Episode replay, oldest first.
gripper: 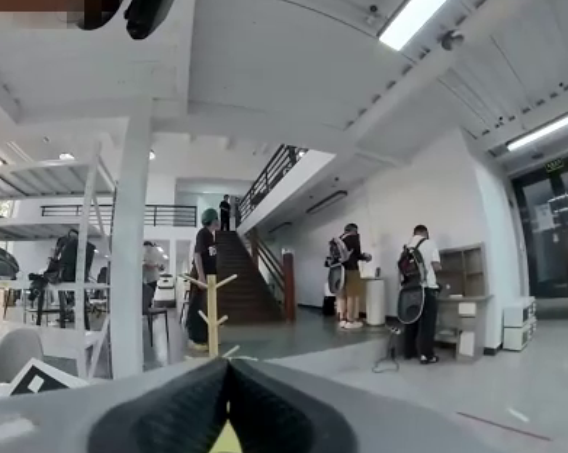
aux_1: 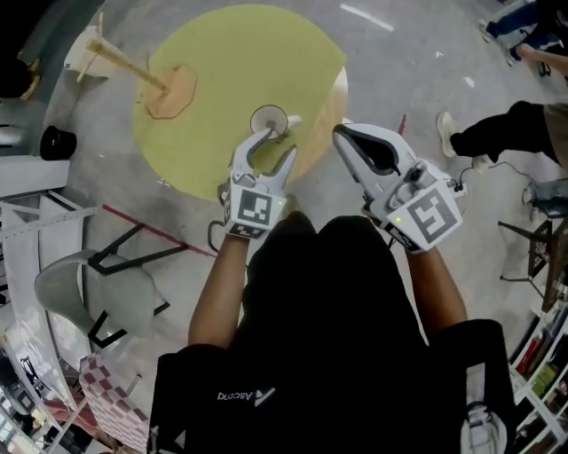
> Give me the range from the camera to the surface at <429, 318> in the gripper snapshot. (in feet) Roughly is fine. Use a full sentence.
The z-distance from the camera to the surface at <429, 318> in the gripper snapshot is 8 feet.
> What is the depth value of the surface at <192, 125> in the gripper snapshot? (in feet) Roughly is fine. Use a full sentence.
From the lens, the surface at <192, 125> in the gripper snapshot is about 7 feet away.
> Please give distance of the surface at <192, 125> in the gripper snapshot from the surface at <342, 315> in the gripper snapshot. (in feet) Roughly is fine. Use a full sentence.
The surface at <342, 315> in the gripper snapshot lies at a distance from the surface at <192, 125> in the gripper snapshot of about 12 feet.
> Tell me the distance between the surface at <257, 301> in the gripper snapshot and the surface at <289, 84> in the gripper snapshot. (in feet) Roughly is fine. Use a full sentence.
The surface at <289, 84> in the gripper snapshot lies at a distance from the surface at <257, 301> in the gripper snapshot of about 12 feet.
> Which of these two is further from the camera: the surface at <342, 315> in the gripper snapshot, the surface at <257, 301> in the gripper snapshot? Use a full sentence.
Of the pair the surface at <342, 315> in the gripper snapshot and the surface at <257, 301> in the gripper snapshot, the one farther out is the surface at <257, 301> in the gripper snapshot.
